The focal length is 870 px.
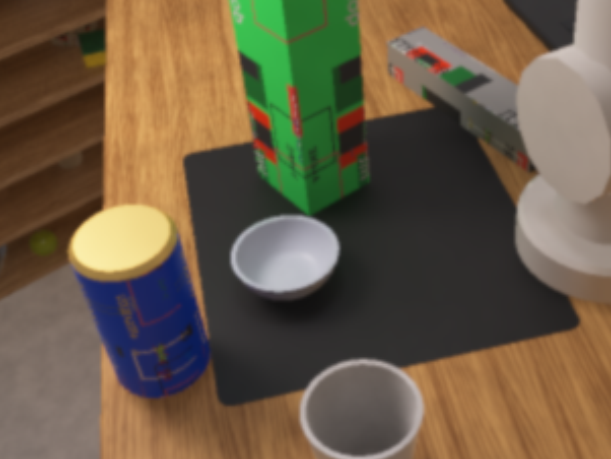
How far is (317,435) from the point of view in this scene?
0.503m

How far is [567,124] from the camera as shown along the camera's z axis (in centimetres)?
55.0

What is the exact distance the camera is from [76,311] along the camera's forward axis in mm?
1946

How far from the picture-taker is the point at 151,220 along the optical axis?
0.542 meters

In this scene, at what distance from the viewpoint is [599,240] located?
0.608 meters

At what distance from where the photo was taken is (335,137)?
68.6cm

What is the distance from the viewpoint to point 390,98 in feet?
2.718

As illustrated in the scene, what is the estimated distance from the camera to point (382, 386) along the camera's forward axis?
50.8 centimetres
